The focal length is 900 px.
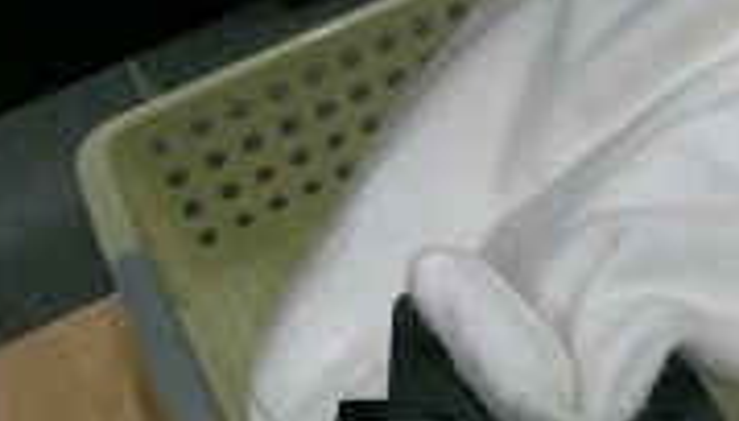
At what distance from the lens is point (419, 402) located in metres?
0.077

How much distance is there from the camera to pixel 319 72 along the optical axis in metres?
0.334

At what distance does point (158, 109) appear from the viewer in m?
0.317

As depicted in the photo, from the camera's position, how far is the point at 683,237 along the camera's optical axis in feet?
0.280

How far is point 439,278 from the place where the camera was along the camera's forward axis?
8.9 centimetres

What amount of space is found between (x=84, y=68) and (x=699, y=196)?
4.448ft

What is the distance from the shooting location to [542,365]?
3.11 inches

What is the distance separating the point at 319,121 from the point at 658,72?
251 mm

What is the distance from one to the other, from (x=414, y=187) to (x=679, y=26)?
3.7 centimetres

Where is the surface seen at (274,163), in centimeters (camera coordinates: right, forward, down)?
(-3.5, 34.7, -1.7)

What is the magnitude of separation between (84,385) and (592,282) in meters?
0.298

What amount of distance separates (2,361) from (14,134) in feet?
4.256

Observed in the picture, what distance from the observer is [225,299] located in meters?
0.357

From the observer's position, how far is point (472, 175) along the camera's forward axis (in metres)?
0.112

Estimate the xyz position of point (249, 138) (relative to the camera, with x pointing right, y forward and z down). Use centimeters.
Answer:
(-4.3, 33.7, -2.6)

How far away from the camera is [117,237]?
0.904 feet

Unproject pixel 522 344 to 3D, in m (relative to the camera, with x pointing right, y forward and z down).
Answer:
(0.014, 0.081, 0.012)
